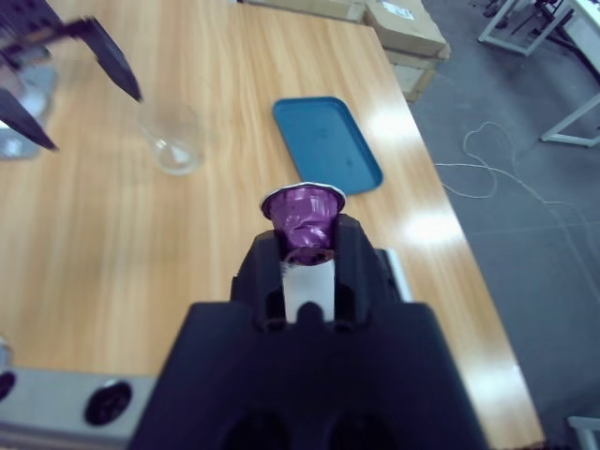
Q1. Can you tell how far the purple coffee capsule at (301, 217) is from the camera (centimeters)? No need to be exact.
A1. 11 centimeters

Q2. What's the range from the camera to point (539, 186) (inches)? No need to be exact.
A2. 81 inches

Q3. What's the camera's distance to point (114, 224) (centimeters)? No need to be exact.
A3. 38 centimeters

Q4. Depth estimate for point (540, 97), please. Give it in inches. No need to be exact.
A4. 105 inches

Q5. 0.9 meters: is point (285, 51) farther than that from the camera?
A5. No

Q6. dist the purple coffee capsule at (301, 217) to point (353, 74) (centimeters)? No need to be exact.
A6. 70 centimeters

